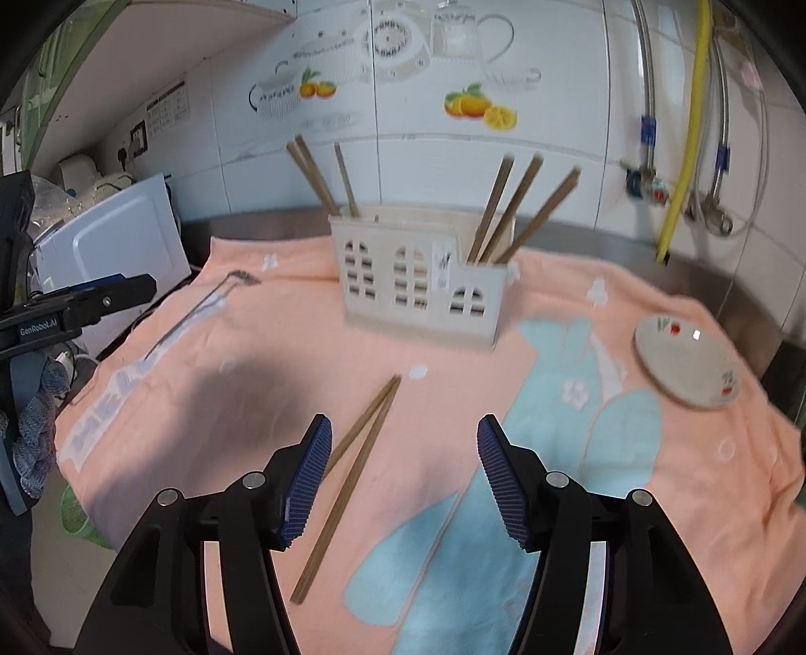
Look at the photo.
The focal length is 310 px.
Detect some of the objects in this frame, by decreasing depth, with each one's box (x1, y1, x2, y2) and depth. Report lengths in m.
- white plastic basket: [329, 206, 507, 349], 0.314 m
- wooden chopstick: [322, 375, 401, 481], 0.258 m
- wooden chopstick: [294, 135, 339, 215], 0.251 m
- wooden chopstick: [291, 377, 400, 605], 0.175 m

